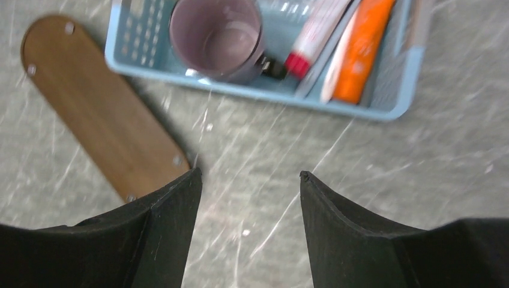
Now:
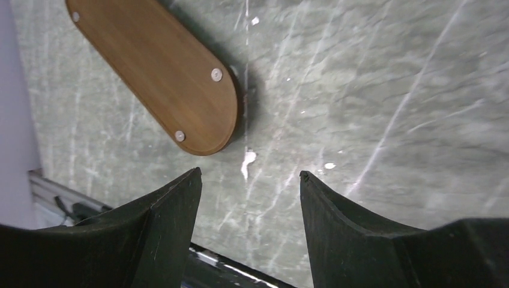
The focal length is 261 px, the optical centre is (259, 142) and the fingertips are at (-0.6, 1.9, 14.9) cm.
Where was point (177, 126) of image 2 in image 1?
[130, 190]
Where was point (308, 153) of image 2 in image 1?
[232, 223]
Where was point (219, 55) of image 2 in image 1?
[178, 141]
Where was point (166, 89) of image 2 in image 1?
[126, 159]
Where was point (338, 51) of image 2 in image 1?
[261, 161]
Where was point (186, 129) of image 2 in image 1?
[139, 194]
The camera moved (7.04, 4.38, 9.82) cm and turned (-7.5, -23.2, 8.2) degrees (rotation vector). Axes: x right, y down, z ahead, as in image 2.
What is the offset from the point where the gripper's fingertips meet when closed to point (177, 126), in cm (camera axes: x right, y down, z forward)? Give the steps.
In image 1: (130, 190)
Lens distortion: small
Without the rotation = (130, 190) rotated by (7.5, 23.2, -8.2) degrees = (250, 161)
Parallax in x = 250 - 177 = 73 px
Pixels from centre = 250 - 259 = -9 px
Depth = (focal length * move right - pixels from centre * move ahead) / parallax = (261 * 7.04 - (-9) * 9.82) / 73 = (1837.44 - (-88.38)) / 73 = 1925.82 / 73 = 26.4 cm
Right of the camera = (x - centre x) * depth / focal length = (177 - 259) * 26.4 / 261 = -8.3 cm
Down from the camera = (y - centre y) * depth / focal length = (126 - 142) * 26.4 / 261 = -1.6 cm
Offset = (right, down, depth) - fingertips = (-8.3, -1.6, 26.4) - (-0.6, 1.9, 14.9) = (-7.7, -3.5, 11.5) cm
Between the fingers? no
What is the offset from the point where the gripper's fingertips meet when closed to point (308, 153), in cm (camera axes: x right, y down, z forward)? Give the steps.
In image 1: (232, 223)
Lens distortion: small
Without the rotation = (232, 223) rotated by (7.5, 23.2, -8.2) degrees = (349, 185)
Parallax in x = 349 - 308 = 41 px
Pixels from centre = 349 - 259 = 90 px
Depth = (focal length * move right - pixels from centre * move ahead) / parallax = (261 * 7.04 - 90 * 9.82) / 41 = (1837.44 - 883.8) / 41 = 953.64 / 41 = 23.3 cm
Right of the camera = (x - centre x) * depth / focal length = (308 - 259) * 23.3 / 261 = 4.4 cm
Down from the camera = (y - centre y) * depth / focal length = (153 - 142) * 23.3 / 261 = 1.0 cm
Offset = (right, down, depth) - fingertips = (4.4, 1.0, 23.3) - (-0.6, 1.9, 14.9) = (5.0, -0.9, 8.4) cm
Between the fingers? no
